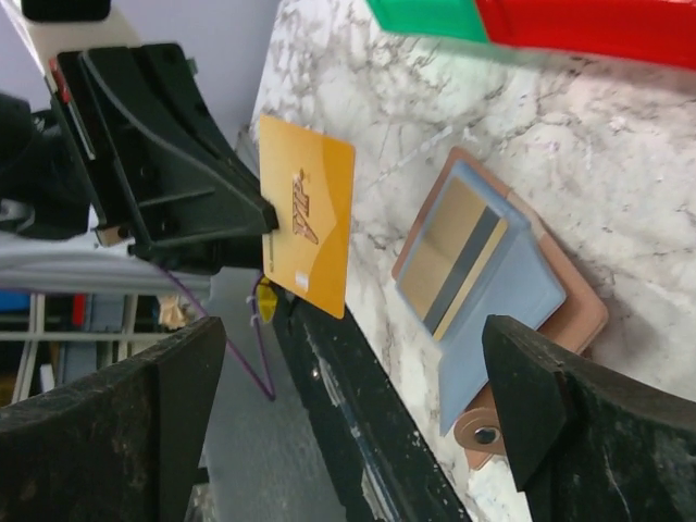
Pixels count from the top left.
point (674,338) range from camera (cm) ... 17.1
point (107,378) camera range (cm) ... 9.3
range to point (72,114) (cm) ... 24.0
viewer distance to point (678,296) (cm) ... 17.1
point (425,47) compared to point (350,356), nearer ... point (425,47)
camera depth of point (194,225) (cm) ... 25.6
